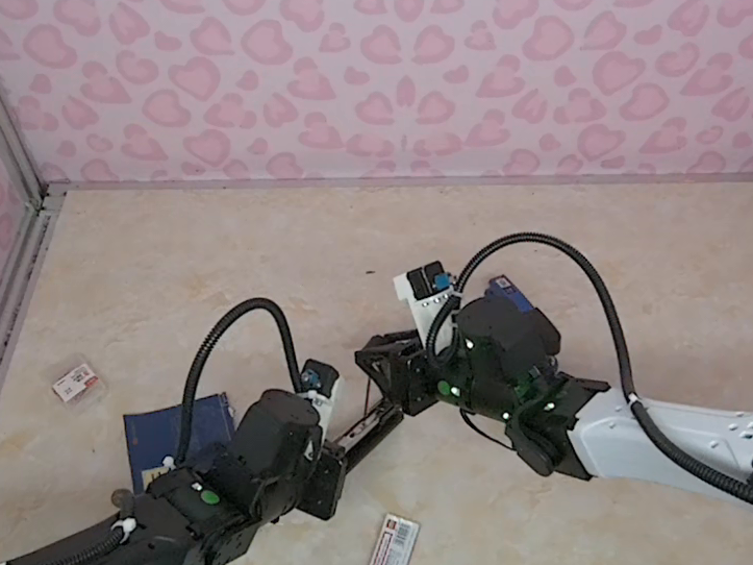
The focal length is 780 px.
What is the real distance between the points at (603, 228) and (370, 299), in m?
0.382
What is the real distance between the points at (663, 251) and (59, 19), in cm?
91.3
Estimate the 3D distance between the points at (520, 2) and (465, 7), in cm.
7.3
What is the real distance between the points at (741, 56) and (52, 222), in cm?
104.3
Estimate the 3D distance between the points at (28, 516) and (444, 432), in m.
0.496
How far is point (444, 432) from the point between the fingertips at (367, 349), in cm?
17.8
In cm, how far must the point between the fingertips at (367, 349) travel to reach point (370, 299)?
22.2
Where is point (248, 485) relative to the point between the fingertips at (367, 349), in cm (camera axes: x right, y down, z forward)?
-10.0, 8.6, -21.7
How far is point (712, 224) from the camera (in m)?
1.200
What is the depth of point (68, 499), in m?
0.907
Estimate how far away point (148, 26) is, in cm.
104.9
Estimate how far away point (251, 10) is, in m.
1.030
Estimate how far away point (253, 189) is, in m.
1.236
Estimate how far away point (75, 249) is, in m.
1.165
